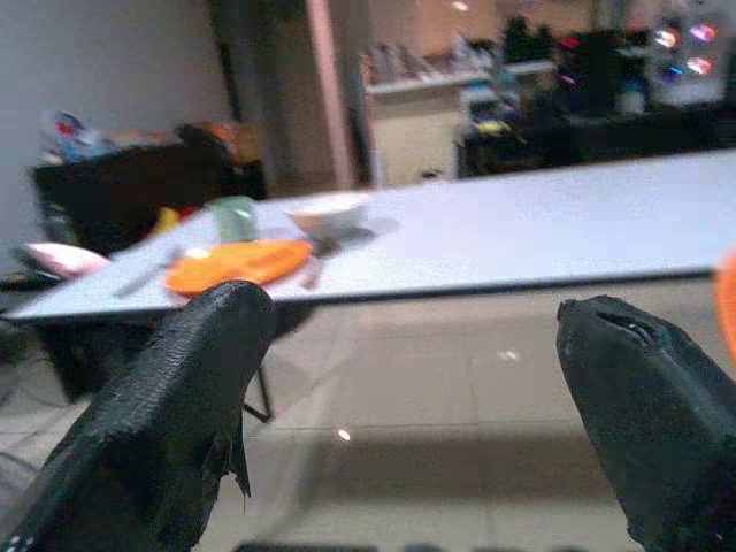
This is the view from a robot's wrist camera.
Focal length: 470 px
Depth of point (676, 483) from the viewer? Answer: 0.063 meters
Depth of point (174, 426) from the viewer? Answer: 0.061 meters
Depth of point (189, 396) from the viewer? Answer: 0.064 meters
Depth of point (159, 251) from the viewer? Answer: 0.866 meters
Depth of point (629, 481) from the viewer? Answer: 0.074 meters
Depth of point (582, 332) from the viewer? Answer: 0.085 meters
